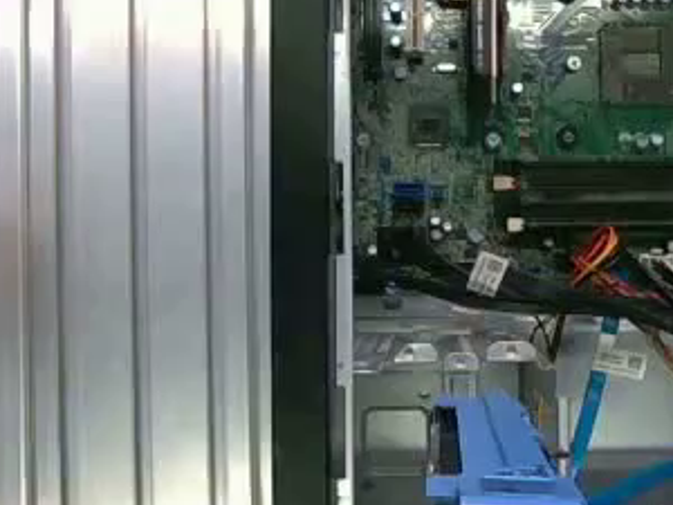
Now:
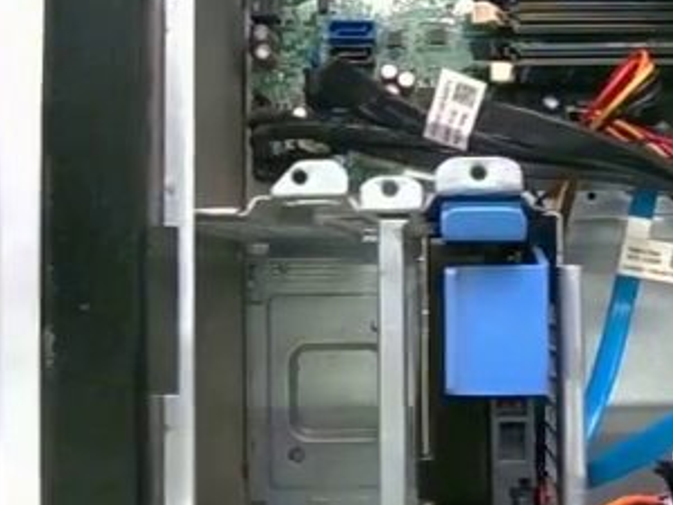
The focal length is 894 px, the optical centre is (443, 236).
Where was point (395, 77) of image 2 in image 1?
[440, 225]
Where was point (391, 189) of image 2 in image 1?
[461, 359]
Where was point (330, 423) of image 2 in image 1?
[390, 462]
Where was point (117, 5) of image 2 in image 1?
[313, 266]
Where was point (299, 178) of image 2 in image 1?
[407, 351]
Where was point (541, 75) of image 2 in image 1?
[543, 227]
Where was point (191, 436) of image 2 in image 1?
[350, 501]
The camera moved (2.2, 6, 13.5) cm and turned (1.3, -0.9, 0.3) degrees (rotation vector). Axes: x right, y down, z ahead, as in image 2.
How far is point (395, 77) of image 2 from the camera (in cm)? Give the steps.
Same point in image 1: (440, 225)
Lens distortion: small
Corrected for the turn = (440, 225) rotated by (-1.3, 0.9, -0.3) degrees = (454, 245)
Parallax in y = 245 - 77 = 168 px
Pixels from centre = 245 - 236 = 9 px
Depth = (focal length · move down - pixels from centre · move ahead) / parallax = (894 · 6 - 9 · 13.5) / 168 = (5364 - 121.5) / 168 = 5242.5 / 168 = 31.2 cm
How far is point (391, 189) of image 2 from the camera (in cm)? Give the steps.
Same point in image 1: (461, 359)
Lens distortion: small
Corrected for the turn = (461, 359) rotated by (-1.3, 0.9, -0.3) degrees = (476, 380)
Parallax in y = 380 - 189 = 191 px
Pixels from centre = 380 - 236 = 144 px
Depth = (focal length · move down - pixels from centre · move ahead) / parallax = (894 · 6 - 144 · 13.5) / 191 = (5364 - 1944) / 191 = 3420 / 191 = 17.9 cm
